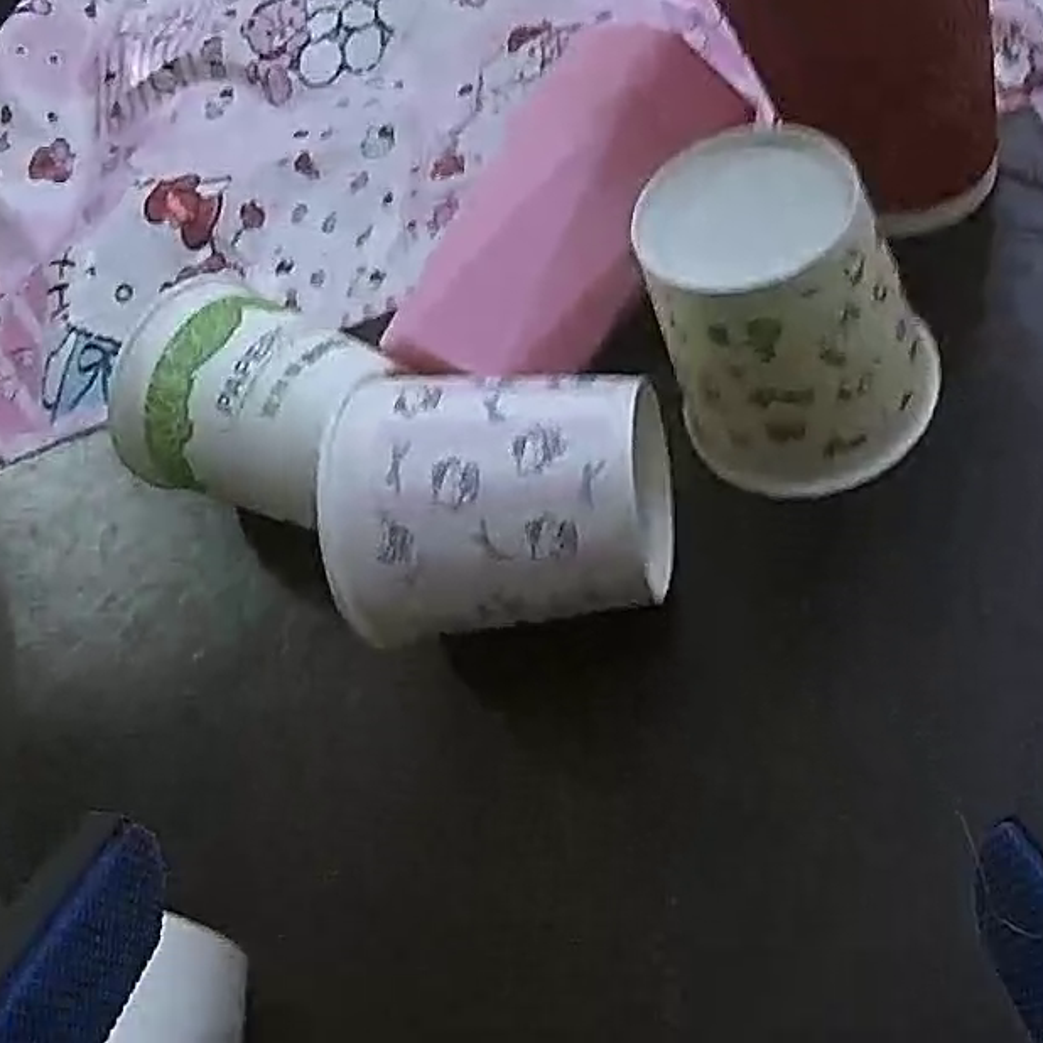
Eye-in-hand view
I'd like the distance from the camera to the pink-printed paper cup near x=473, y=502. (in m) 0.226 m.
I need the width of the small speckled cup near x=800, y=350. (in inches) 2.2 in.
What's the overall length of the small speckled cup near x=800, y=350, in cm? 9.1 cm.
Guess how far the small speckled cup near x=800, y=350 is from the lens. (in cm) 22.0 cm.
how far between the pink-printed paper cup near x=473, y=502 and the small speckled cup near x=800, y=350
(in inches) 3.1 in.
